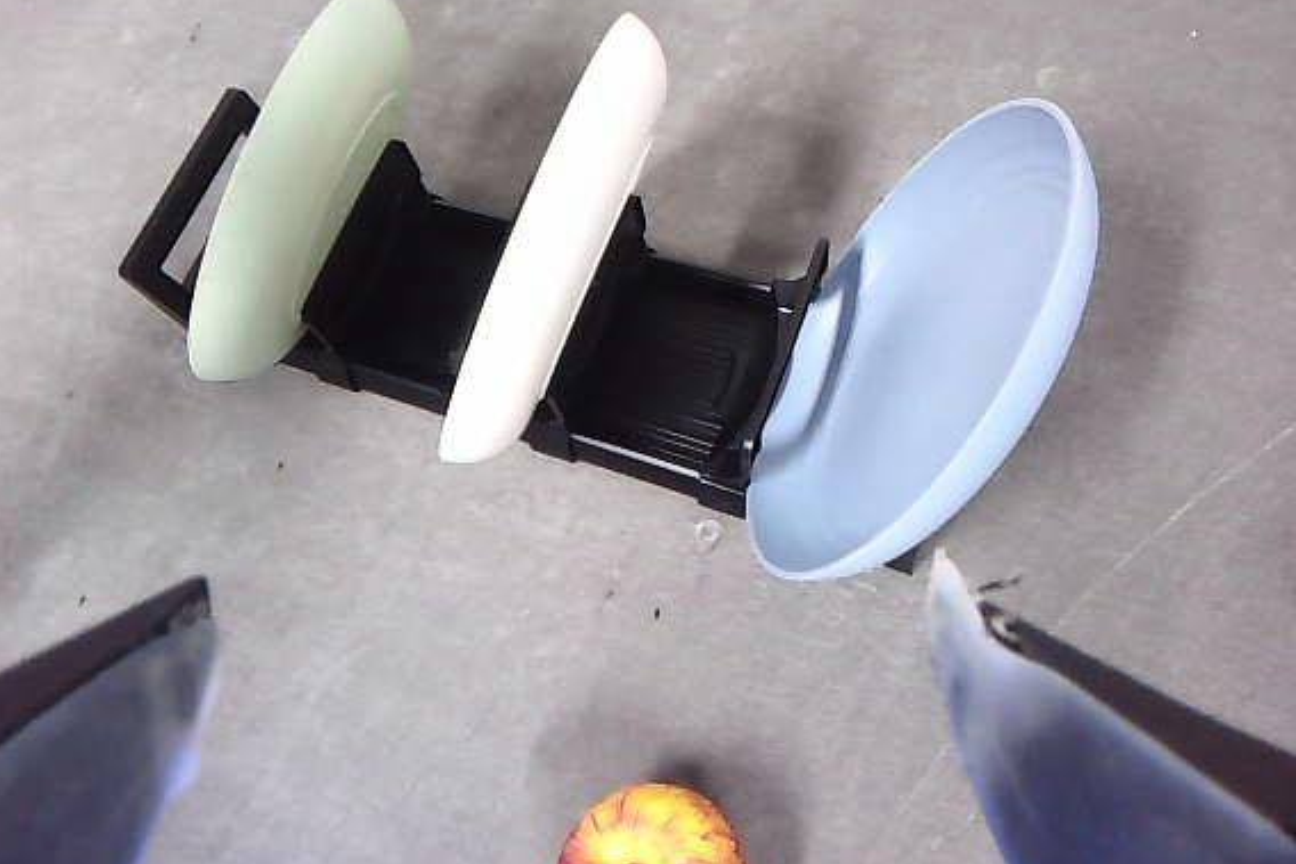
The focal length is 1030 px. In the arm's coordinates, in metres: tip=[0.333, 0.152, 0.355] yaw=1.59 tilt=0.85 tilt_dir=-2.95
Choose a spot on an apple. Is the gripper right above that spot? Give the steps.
Apple: at (669, 858)
Going straight down, the gripper lands at: (724, 829)
Error right in the picture ≈ 0.013 m (measured parallel to the ground, though from here the point appears left of the landing spot)
Error up in the picture ≈ -0.031 m
Picture right, in the arm's axes = (cos(yaw), sin(yaw)) = (cos(1.59), sin(1.59)) = (-0.019, 1.000)
Picture up, in the arm's axes = (-sin(yaw), cos(yaw)) = (-1.000, -0.019)
Move = error right · picture right + error up · picture up = 0.013 · (-0.019, 1.000) + (-0.031) · (-1.000, -0.019) = (0.031, 0.014) m
Goal = tip + move = (0.333, 0.152) + (0.031, 0.014) = (0.364, 0.166) m
Distance to move = √(0.031² + 0.014²) = 0.034 m
Lined up (within 0.02 m)? 0.034 ≥ 0.02, so no
